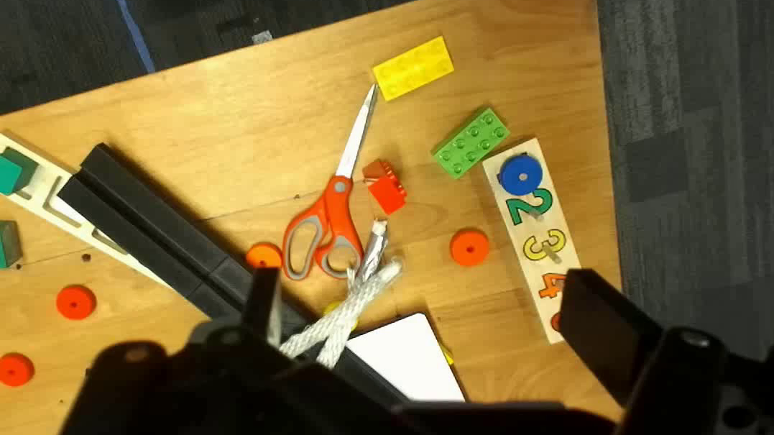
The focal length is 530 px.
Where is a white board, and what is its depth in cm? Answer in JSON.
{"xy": [412, 357], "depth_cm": 53.9}
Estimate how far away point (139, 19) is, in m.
1.32
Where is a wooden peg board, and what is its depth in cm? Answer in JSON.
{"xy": [530, 242], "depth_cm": 51.3}
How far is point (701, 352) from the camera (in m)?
0.11
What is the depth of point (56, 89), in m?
1.38
